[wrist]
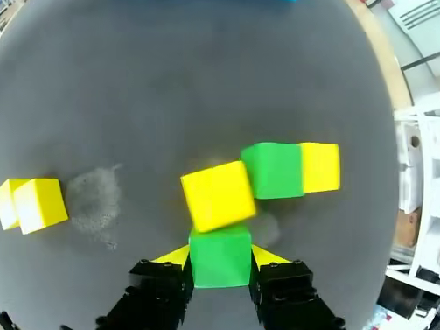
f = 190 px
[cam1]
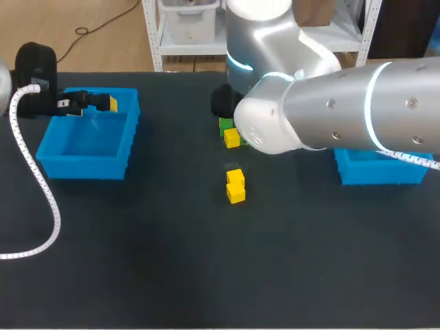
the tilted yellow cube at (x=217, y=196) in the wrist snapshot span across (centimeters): 3.2
